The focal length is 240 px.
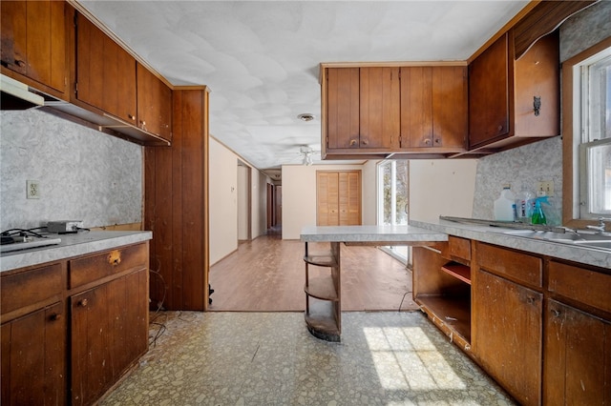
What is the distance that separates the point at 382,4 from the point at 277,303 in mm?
2754

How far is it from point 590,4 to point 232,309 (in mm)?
3367

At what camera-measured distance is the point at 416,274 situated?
8.00 feet

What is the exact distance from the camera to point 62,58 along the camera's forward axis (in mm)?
1405

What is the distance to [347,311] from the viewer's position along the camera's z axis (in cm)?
251

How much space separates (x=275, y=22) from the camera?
5.41 ft

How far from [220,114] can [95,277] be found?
99.6 inches

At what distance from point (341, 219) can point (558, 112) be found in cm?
590

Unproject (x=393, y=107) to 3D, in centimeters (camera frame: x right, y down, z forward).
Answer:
(80, -86, 219)

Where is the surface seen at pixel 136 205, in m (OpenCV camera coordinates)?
(-1.71, 0.02, 2.47)

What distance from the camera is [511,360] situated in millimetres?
1329

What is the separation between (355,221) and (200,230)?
545 centimetres

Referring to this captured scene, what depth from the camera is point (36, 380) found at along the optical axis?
3.39ft

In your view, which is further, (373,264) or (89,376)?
(373,264)

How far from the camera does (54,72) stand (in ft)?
4.47

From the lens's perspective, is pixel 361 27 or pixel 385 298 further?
pixel 385 298

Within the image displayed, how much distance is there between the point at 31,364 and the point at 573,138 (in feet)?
9.99

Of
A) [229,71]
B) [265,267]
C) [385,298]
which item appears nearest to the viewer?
[229,71]

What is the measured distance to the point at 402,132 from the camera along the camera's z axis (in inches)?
86.0

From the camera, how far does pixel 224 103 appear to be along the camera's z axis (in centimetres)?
292

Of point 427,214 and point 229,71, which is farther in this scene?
point 427,214

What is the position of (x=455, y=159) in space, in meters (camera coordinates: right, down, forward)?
(1.67, -0.48, 2.69)

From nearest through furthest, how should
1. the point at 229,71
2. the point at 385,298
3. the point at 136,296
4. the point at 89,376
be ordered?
1. the point at 89,376
2. the point at 136,296
3. the point at 229,71
4. the point at 385,298
